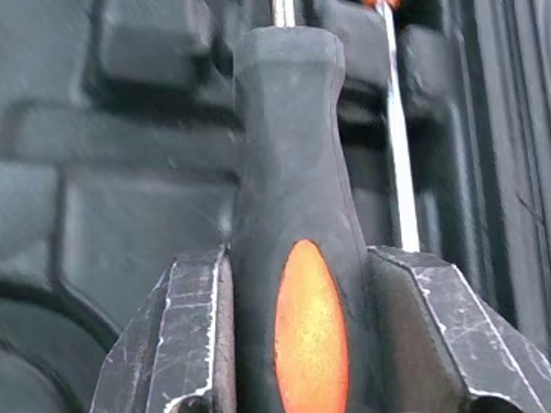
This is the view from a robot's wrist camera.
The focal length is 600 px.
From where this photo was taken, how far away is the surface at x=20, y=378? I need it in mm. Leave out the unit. 97
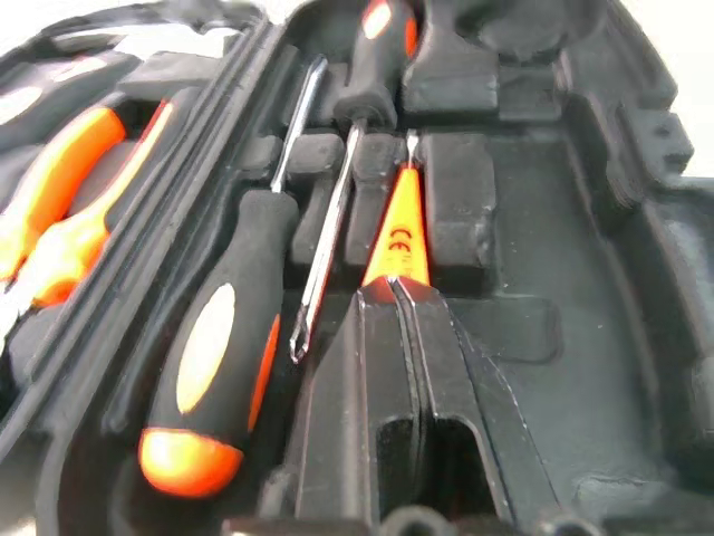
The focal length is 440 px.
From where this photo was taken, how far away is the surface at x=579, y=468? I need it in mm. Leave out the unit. 87
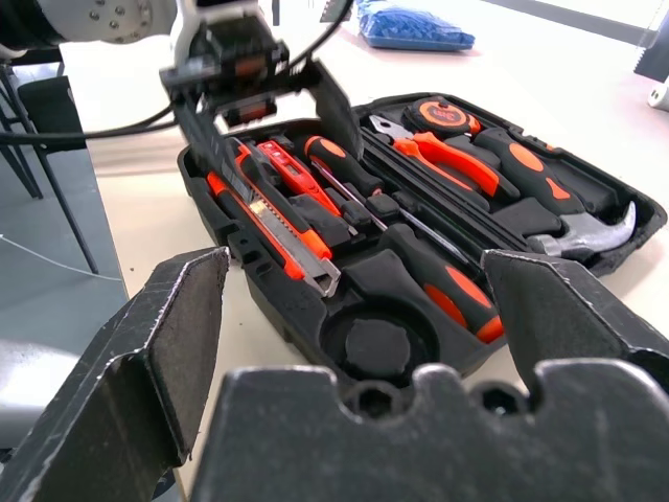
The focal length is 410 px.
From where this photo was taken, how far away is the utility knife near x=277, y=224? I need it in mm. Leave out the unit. 254
